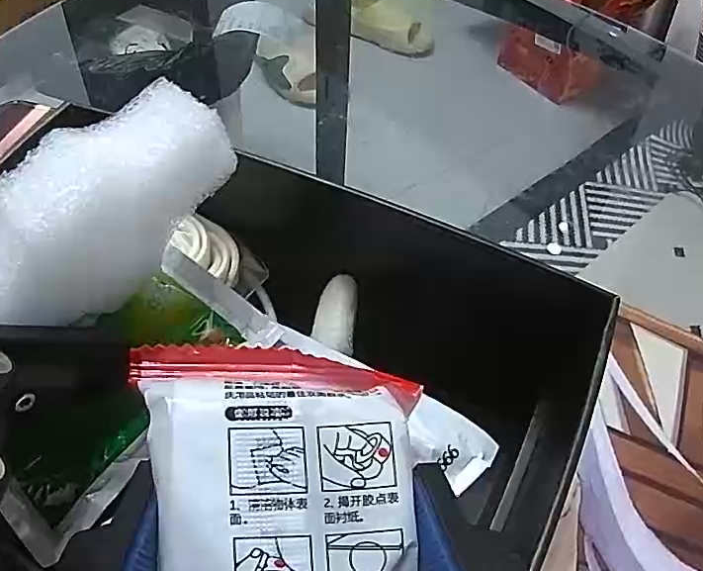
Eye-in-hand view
[INFO] box position in the image: [559, 358]
[INFO] 3D distance between the spot at [607, 66] and the spot at [32, 494]: 0.456 metres
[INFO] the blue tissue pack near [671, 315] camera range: No blue tissue pack visible
